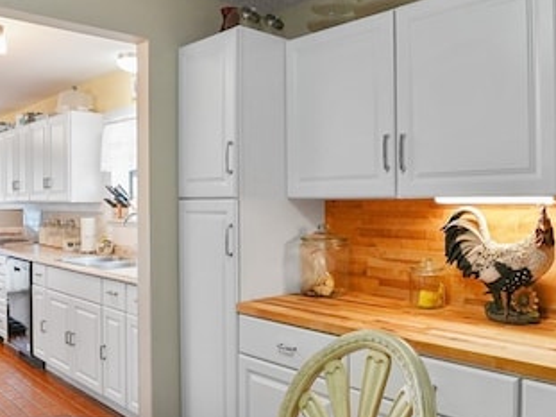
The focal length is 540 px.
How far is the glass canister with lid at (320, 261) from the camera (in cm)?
266.0
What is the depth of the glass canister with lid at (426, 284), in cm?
229.7
